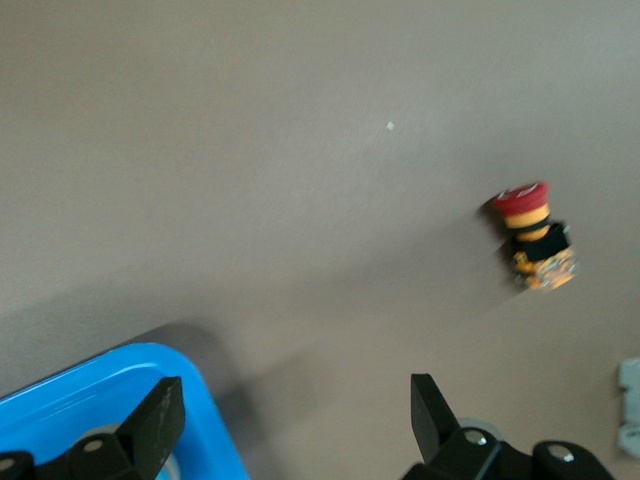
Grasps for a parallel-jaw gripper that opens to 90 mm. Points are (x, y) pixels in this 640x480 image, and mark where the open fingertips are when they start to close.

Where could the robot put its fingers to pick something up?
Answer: [[492, 243], [554, 218]]

